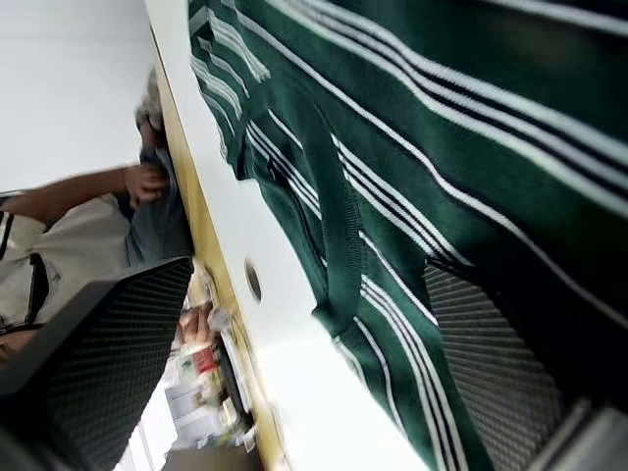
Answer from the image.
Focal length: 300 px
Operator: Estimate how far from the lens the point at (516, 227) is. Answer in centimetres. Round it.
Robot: 7 cm.
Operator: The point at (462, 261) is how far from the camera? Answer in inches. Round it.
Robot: 3 in.
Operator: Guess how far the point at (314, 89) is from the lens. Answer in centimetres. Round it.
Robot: 12 cm.
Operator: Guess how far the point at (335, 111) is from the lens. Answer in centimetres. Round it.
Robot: 11 cm.
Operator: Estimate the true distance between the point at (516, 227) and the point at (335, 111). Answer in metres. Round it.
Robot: 0.07 m.
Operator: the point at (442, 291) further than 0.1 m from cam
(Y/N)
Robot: N.
